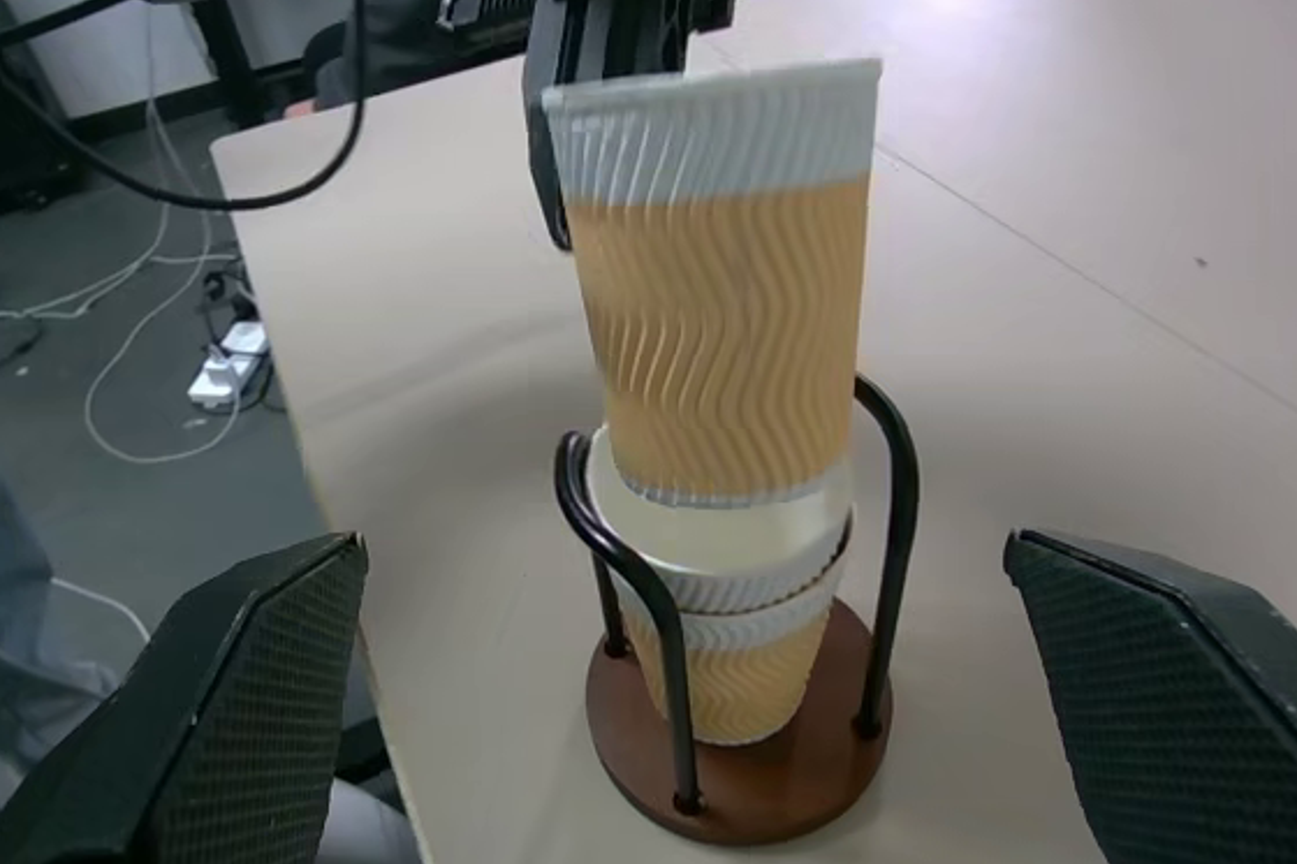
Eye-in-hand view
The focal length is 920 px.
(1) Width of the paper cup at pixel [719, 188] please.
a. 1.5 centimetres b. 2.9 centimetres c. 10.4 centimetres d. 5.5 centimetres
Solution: d
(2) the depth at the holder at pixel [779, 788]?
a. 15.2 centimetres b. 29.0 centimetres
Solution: b
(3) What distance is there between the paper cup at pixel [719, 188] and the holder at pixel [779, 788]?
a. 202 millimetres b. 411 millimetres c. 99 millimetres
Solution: a
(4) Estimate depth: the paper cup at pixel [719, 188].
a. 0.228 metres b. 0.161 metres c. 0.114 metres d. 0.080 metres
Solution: b
